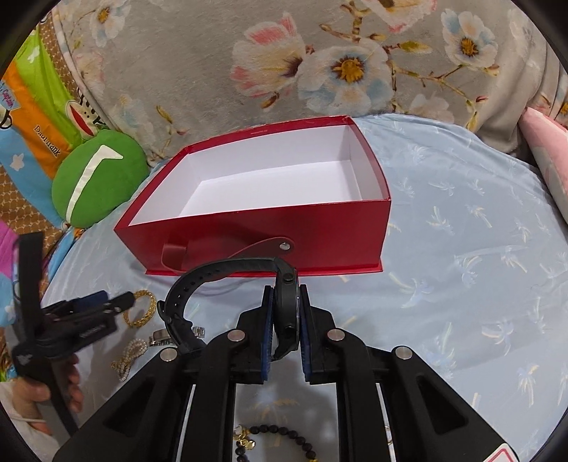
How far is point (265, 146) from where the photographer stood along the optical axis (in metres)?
0.38

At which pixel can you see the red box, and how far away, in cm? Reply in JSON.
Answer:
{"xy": [256, 231], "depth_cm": 19.9}

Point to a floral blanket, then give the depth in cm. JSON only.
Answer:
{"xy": [320, 71], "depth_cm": 36.7}

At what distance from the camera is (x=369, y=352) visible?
0.07m

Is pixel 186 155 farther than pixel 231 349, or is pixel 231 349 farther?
pixel 186 155

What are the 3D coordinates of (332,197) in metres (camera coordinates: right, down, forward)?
(0.069, -0.061, 0.317)

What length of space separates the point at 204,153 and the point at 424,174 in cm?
41.8

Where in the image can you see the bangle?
(142, 309)

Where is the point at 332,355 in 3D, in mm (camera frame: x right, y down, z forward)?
(16, 40, 66)

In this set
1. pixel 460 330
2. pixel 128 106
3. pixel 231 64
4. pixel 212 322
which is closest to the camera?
pixel 460 330

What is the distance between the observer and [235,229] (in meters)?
0.20

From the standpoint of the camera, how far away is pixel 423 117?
394 mm

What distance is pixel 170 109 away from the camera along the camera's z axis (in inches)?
17.66

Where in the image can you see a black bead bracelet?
(284, 437)

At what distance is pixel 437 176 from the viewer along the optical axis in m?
0.31

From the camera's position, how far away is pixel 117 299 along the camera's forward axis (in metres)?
0.18

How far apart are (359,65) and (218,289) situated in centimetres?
49.0

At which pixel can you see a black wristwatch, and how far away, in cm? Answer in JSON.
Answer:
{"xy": [288, 302], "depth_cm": 9.5}

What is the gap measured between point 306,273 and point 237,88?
0.45 m

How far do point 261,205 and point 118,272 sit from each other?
28.1 centimetres

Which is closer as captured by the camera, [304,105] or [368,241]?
[368,241]

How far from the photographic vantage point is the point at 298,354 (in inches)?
6.97
